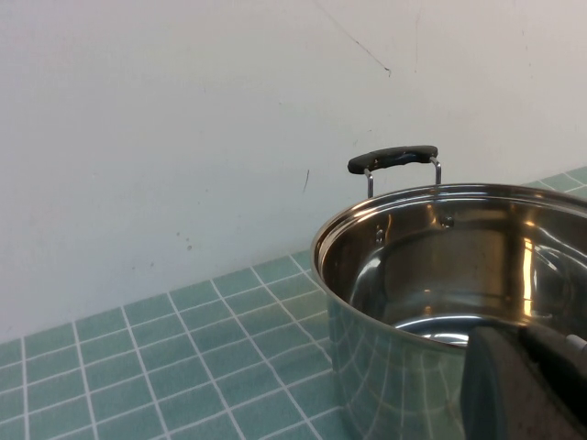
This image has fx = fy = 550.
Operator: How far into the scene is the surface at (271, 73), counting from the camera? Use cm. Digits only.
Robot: 58.1
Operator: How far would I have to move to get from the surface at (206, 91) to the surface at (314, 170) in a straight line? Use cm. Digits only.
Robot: 15.9
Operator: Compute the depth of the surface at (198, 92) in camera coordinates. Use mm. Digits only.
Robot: 556
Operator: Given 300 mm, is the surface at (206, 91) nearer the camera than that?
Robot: No.
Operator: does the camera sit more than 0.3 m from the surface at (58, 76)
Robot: Yes.
